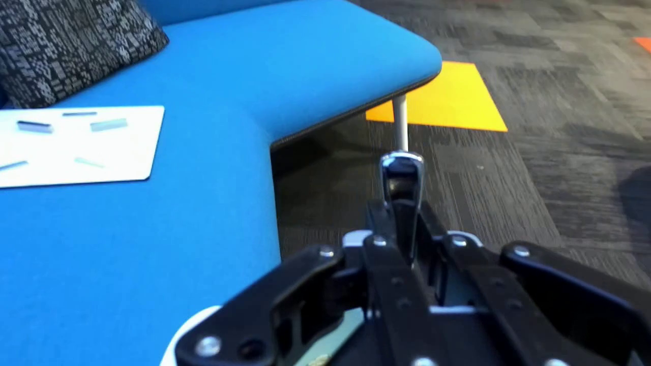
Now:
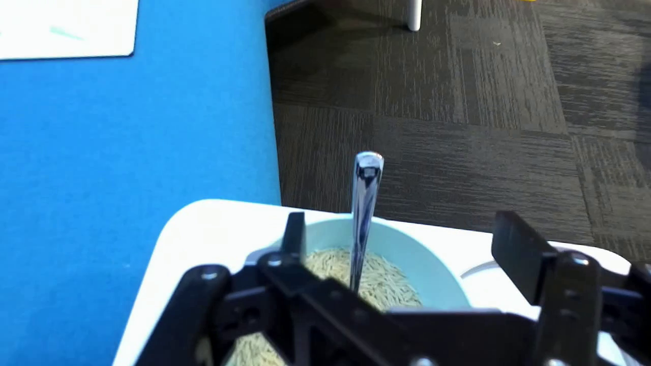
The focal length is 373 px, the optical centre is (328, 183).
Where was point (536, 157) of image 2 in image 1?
hidden
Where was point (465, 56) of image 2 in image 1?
[453, 178]
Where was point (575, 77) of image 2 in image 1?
[559, 194]
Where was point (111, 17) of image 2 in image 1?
[131, 148]
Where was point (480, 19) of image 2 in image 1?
[461, 147]
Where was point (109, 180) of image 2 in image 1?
[107, 298]
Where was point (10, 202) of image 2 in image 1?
out of view
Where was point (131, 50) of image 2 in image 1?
[147, 174]
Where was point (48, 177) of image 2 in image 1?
[44, 297]
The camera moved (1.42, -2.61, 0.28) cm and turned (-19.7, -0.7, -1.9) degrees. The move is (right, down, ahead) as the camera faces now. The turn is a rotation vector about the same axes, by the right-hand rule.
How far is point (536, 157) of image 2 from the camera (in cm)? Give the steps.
In image 1: hidden, so can't triangulate
Estimated depth ≈ 109.0 cm
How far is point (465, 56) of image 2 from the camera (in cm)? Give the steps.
In image 1: (453, 178)
Lens distortion: small
With the camera's turn undone = (453, 178) rotated by (19.7, 0.7, 1.9) degrees = (469, 48)
Shift in y = 48 − 56 = -8 px, too small to triangulate
Estimated depth ≈ 125.4 cm
